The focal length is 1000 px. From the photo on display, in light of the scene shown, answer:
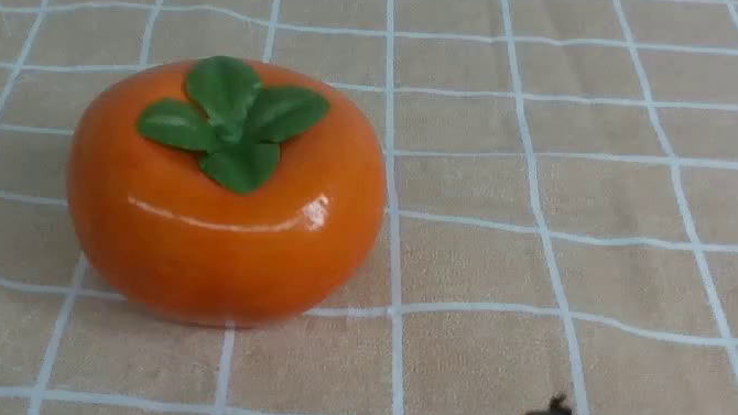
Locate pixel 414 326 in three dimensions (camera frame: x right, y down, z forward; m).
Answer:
(0.013, 0.034, 0.290)

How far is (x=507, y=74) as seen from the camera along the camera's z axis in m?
0.396

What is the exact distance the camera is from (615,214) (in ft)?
1.106

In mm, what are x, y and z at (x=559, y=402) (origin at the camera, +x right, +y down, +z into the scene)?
(50, 52, 270)

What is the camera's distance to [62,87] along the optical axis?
0.367 meters

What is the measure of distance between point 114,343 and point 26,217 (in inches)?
2.49

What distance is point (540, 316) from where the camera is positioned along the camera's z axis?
0.299 meters

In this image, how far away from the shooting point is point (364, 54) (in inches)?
15.73

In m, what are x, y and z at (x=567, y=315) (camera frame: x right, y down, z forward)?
(0.058, 0.032, 0.300)

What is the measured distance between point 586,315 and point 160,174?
0.437 feet

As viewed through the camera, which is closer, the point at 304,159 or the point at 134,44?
the point at 304,159

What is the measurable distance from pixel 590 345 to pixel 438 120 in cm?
11.1

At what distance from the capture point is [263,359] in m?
0.276

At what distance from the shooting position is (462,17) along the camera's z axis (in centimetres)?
42.6

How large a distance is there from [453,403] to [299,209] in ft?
0.226

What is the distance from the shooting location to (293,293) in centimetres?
26.1

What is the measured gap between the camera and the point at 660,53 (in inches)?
16.32

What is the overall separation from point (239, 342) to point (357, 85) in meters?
0.138

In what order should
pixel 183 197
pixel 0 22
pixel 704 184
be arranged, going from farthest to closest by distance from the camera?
1. pixel 0 22
2. pixel 704 184
3. pixel 183 197

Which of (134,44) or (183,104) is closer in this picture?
(183,104)

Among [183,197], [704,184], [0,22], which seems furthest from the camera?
[0,22]

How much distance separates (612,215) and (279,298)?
130 millimetres

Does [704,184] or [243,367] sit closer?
[243,367]
